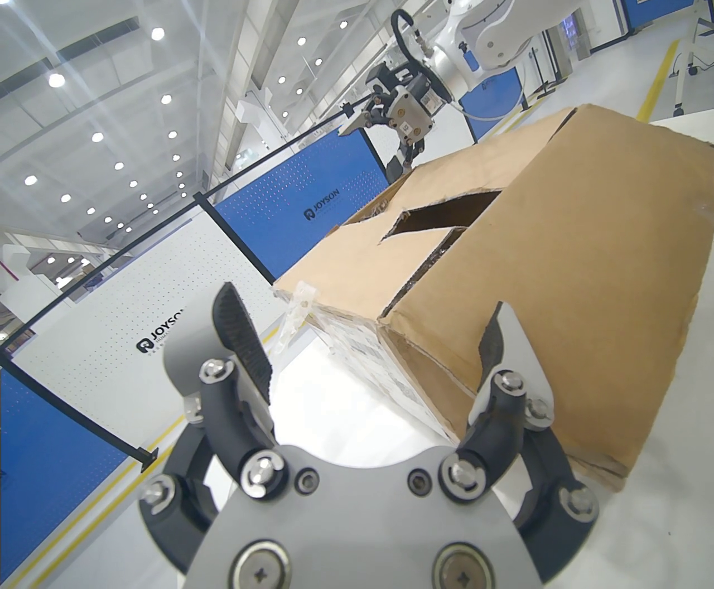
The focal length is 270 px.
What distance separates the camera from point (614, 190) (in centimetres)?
16.8

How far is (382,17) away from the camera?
5.211m

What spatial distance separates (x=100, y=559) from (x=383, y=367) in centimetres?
218.2

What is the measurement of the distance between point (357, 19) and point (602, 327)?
7973 mm

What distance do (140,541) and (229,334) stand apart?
1.914 metres

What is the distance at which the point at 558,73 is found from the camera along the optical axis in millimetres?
3677

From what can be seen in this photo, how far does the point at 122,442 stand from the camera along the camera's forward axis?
5.298ft

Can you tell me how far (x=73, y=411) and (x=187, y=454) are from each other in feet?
7.459

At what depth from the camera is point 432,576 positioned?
0.140ft

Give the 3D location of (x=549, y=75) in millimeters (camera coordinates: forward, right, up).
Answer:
(3696, 2785, 3303)

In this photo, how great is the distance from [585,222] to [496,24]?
28.9 centimetres

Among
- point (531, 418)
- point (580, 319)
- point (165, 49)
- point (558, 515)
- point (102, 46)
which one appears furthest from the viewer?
point (165, 49)

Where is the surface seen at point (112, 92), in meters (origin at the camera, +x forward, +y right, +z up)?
(3.813, -3.965, 3.202)

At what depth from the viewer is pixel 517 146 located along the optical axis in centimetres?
25.8

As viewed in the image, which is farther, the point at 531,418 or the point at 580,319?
the point at 580,319

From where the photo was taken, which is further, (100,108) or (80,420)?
(100,108)

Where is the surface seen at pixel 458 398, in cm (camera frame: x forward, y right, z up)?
(16.6, 6.0, -6.5)

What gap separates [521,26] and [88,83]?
5.954m

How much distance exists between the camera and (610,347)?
131 mm

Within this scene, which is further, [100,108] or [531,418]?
[100,108]

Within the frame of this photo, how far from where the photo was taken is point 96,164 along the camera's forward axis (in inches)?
159.13

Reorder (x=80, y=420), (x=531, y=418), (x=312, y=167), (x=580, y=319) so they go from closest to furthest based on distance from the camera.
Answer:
1. (x=531, y=418)
2. (x=580, y=319)
3. (x=80, y=420)
4. (x=312, y=167)

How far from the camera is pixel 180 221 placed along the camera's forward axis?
1.794 meters
